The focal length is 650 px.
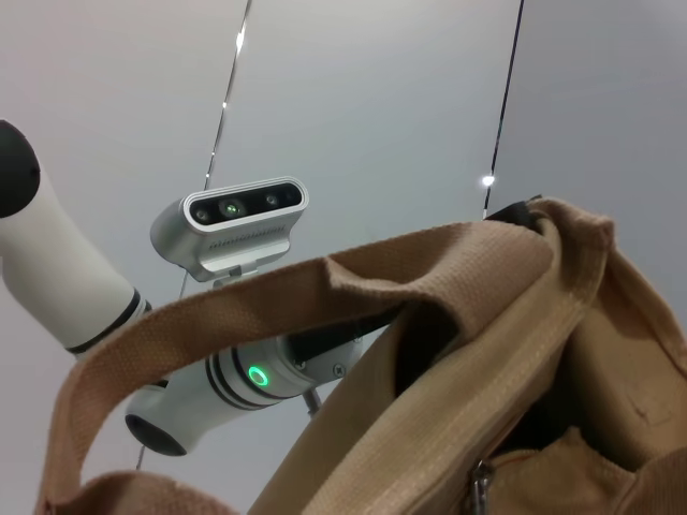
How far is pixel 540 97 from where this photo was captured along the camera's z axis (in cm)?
90.2

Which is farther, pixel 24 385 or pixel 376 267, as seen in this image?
pixel 24 385

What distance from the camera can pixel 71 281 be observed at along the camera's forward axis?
380 millimetres

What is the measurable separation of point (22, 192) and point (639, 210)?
0.60m

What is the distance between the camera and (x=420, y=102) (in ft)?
3.03

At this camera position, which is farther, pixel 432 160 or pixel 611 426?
pixel 432 160

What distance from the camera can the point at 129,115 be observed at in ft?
2.57

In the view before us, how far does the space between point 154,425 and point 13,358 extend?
394 millimetres

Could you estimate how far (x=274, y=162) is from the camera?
33.30 inches

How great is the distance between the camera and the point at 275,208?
37.8 cm

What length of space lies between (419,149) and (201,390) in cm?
61.8

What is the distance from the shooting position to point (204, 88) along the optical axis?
81.6cm

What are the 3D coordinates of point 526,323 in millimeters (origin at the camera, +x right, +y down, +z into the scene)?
(55, 20, 204)

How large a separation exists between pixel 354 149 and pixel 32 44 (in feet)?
1.33

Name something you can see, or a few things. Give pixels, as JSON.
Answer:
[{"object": "bag", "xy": [558, 355]}]

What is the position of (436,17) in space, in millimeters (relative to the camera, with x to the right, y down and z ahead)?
(122, -346, 937)

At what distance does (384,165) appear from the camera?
902mm

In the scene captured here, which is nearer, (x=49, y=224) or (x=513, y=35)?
(x=49, y=224)
